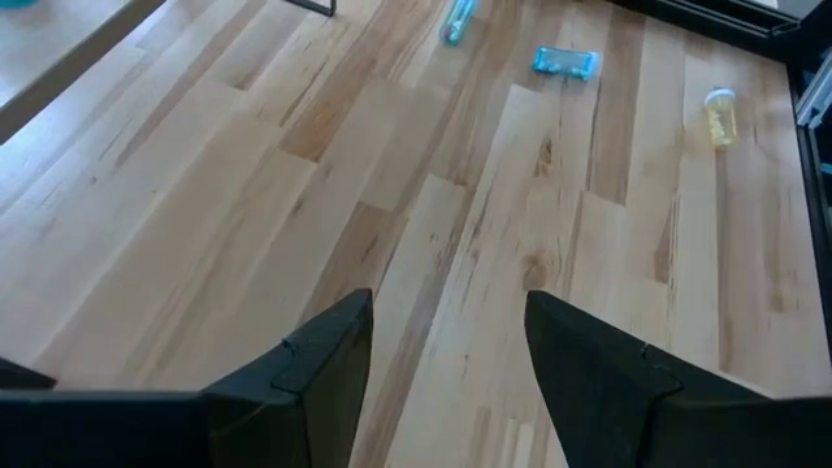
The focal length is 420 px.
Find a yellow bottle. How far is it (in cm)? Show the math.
Position in the image: (720, 99)
Opposite edges: (719, 88), (722, 146)
Size in the image = sqrt((722 - 719)^2 + (146 - 88)^2) = 58 px
Physical size: about 6.2 cm
Distance from the camera = focal length * physical size / size in the image = 420 * 6.2 / 58 = 44.9 cm
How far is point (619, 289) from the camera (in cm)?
33.7
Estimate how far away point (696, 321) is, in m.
0.334
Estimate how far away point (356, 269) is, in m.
0.310
